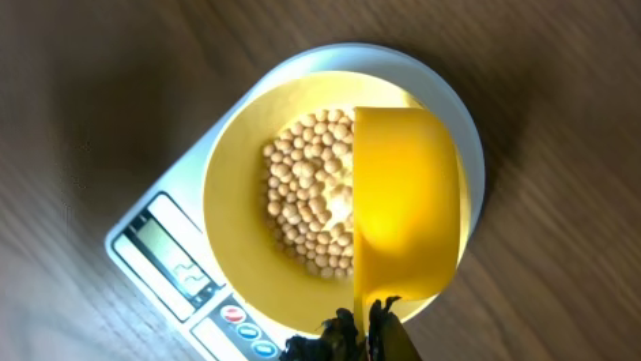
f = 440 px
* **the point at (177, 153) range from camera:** 28.8 cm
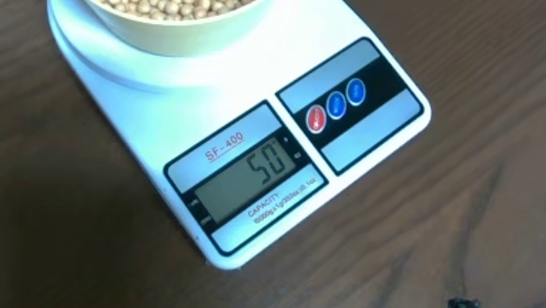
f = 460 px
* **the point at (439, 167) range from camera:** 27.4 cm
